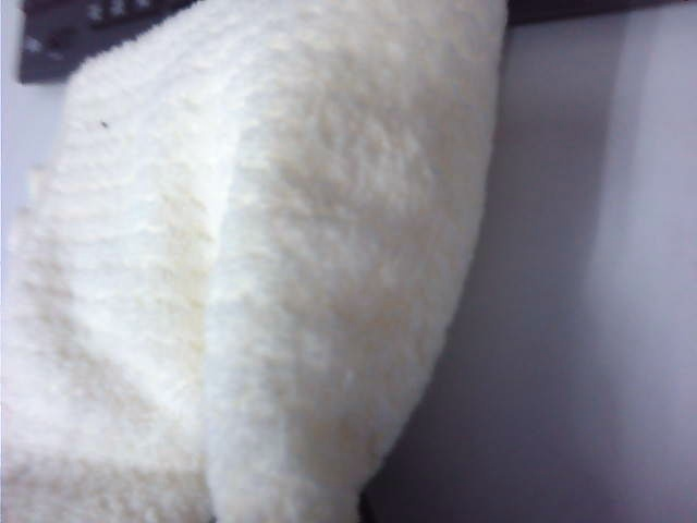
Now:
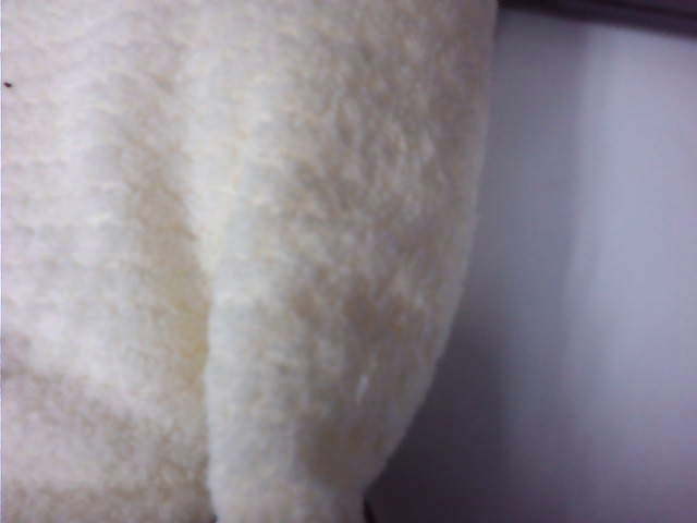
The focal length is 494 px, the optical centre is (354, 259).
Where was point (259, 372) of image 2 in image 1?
moved
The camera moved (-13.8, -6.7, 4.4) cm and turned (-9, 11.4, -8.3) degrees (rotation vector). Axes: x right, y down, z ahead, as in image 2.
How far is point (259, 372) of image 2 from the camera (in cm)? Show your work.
Match in image 1: it moved, so can't triangulate
Depth by eye ~ 7.7 cm
